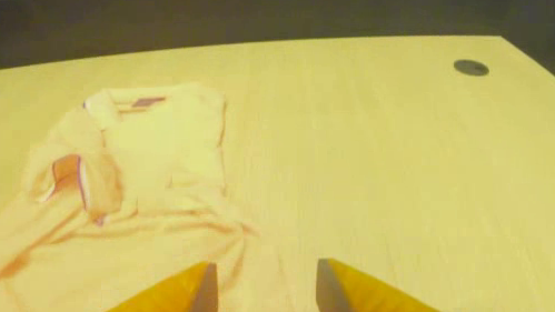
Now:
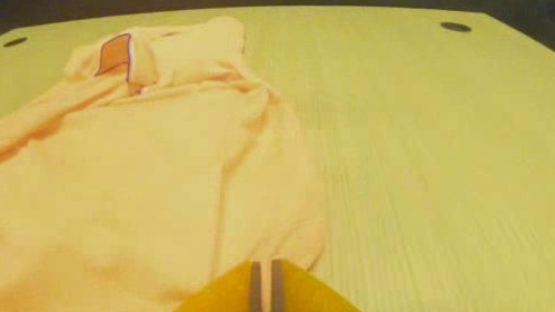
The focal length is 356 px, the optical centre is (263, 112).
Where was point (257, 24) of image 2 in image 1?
[243, 71]
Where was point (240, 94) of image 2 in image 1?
[215, 236]
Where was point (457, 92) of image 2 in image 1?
[470, 195]
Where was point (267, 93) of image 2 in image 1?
[244, 237]
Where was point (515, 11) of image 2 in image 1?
[534, 34]
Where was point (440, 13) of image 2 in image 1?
[452, 43]
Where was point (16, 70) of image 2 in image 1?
out of view
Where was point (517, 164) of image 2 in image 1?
[517, 307]
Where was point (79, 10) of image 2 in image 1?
[52, 51]
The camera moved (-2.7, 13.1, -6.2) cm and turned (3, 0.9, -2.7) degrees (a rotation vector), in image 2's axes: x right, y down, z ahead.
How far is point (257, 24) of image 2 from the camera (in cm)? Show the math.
Same point in image 1: (243, 71)
Lens distortion: too large to triangulate
Depth ≈ 56.2 cm
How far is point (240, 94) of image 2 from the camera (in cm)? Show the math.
Same point in image 1: (215, 236)
Lens distortion: too large to triangulate
Depth ≈ 30.6 cm
